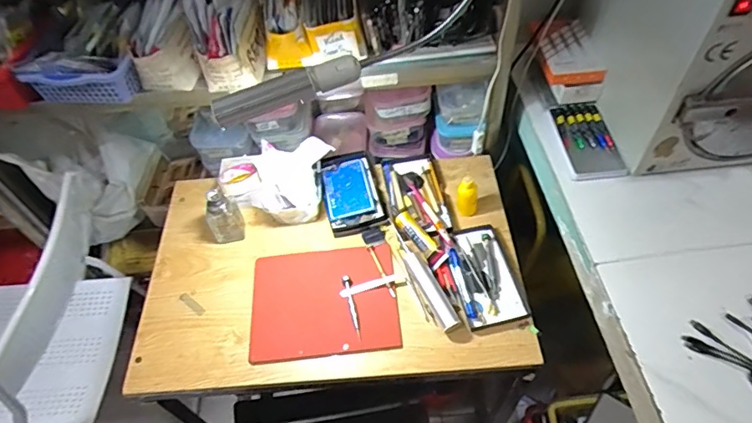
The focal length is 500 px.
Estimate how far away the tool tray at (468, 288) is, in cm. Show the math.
Opposite edges: (460, 231), (501, 323)
True size ≈ 17.9 cm
Apparent size = √((501 - 460)² + (323 - 231)²) = 101 px
Depth = focal length · true size / apparent size = 500 · 17.9 / 101 = 88.6 cm
